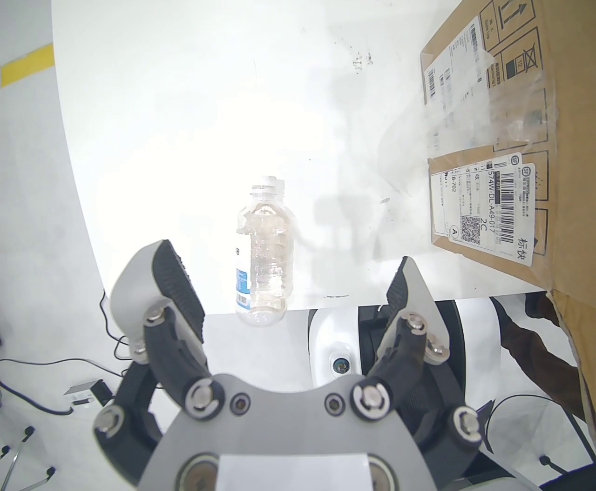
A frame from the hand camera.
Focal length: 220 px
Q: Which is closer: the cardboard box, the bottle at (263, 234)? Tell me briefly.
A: The cardboard box is the nearer one.
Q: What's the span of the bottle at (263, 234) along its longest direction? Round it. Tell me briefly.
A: Probably 0.19 m.
